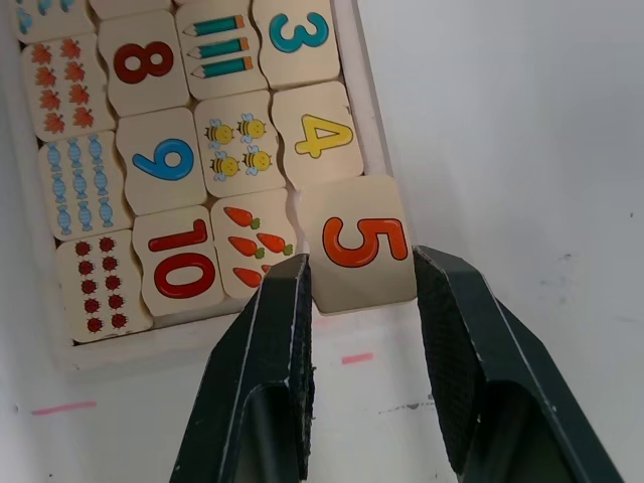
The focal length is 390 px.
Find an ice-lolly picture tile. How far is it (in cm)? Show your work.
Position in the image: (99, 272)
Edges: (91, 236), (112, 336)
Apparent span = √((112 − 91)² + (336 − 236)²) = 102 px
True span ≈ 3.6 cm
Distance = focal length × true span / apparent span = 390 × 3.6 / 102 = 13.8 cm
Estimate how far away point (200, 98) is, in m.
0.138
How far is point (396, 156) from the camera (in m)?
0.144
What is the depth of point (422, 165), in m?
0.144
